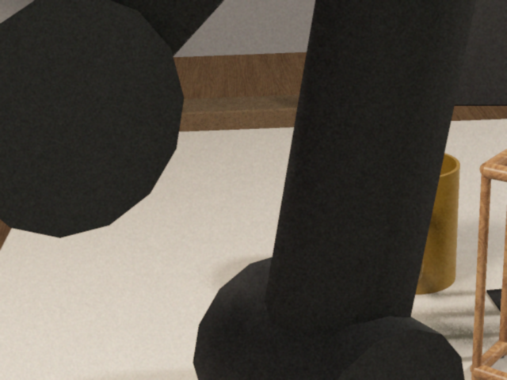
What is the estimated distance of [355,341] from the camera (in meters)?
0.415

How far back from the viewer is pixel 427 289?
36.54 inches

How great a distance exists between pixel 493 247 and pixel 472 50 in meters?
0.917

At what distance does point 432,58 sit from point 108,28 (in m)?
0.133

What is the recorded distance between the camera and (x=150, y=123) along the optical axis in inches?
14.45

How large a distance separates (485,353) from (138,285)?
1.110ft

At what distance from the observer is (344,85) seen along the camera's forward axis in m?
0.407

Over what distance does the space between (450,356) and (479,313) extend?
1.107 ft

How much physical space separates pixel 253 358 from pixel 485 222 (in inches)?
13.52

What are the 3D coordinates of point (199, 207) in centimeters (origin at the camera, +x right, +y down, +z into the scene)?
(-6.1, 2.0, 114.6)

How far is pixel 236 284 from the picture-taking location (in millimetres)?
475

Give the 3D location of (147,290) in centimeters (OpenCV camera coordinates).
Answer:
(-9.9, 9.5, 95.6)

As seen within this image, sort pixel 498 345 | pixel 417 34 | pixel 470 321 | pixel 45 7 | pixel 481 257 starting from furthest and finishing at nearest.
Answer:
1. pixel 470 321
2. pixel 498 345
3. pixel 481 257
4. pixel 417 34
5. pixel 45 7

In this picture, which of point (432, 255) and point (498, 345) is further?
point (432, 255)

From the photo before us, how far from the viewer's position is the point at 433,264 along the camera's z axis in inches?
36.25

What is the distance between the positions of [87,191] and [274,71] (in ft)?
14.516

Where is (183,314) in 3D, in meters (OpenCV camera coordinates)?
(-0.063, 0.111, 0.909)

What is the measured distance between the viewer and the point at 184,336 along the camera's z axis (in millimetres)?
872

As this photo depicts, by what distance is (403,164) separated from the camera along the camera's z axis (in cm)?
41.1

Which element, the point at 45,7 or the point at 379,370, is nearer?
the point at 45,7

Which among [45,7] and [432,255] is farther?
[432,255]

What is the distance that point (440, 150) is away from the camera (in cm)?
42.3

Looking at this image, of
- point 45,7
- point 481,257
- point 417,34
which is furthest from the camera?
point 481,257
